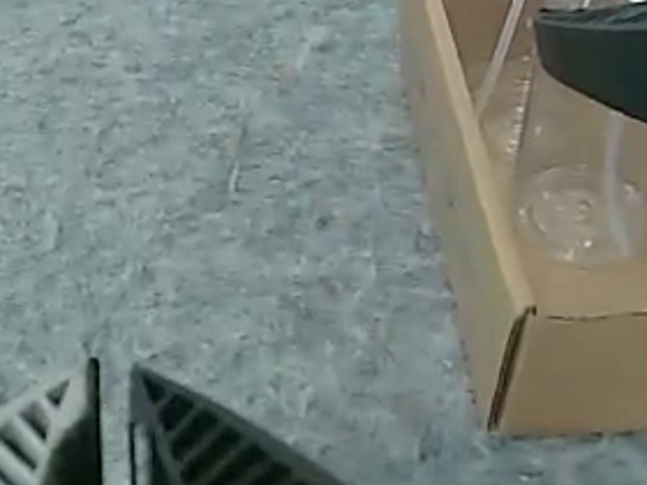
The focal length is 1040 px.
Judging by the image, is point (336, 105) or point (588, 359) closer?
point (588, 359)

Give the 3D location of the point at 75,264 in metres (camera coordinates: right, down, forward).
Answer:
(-0.080, 0.007, 0.332)

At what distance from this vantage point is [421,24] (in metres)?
0.341

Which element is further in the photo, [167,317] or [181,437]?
[167,317]

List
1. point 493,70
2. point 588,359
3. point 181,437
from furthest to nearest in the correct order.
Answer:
point 493,70 → point 588,359 → point 181,437

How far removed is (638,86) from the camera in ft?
0.755

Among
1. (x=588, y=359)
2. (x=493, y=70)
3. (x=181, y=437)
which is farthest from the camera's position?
(x=493, y=70)

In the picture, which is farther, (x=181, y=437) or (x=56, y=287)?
(x=56, y=287)

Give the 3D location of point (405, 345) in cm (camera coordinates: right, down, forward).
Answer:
(2.3, 2.9, 30.3)

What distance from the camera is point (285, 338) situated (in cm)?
30.7

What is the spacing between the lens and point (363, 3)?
42.1 cm

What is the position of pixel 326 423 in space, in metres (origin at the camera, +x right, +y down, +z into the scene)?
(0.001, 0.049, 0.285)

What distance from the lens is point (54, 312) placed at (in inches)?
12.41

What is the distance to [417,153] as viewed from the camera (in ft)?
1.158

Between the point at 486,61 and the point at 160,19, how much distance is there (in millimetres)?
134

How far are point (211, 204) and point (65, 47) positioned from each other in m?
0.111

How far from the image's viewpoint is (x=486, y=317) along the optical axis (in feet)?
0.889

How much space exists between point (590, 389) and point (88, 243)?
0.164m

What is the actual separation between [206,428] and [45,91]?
0.295m

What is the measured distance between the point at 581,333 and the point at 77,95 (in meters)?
0.222

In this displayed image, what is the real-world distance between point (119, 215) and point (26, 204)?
0.112ft

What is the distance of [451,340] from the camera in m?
0.304

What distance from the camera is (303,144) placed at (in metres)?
0.369
